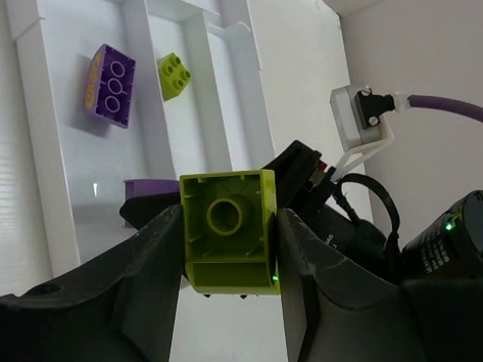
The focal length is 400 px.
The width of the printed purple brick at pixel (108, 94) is 0.036 m.
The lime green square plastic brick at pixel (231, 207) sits 0.149 m from the camera.
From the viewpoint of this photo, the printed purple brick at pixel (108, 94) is 0.317 m away.
